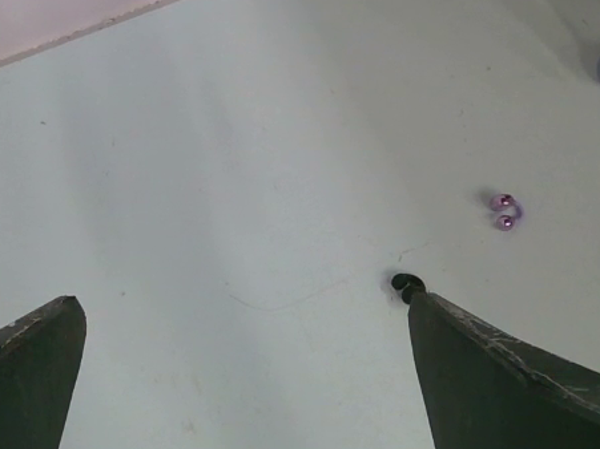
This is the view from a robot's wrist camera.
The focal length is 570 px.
**Tapping the lilac earbud at pixel (506, 210) on its left edge sends it which way, away from the centre or toward the centre of the image?**
away from the centre

**Poking the lilac earbud at pixel (506, 210) so it moves toward the image's vertical centre line: right or left side?**
right

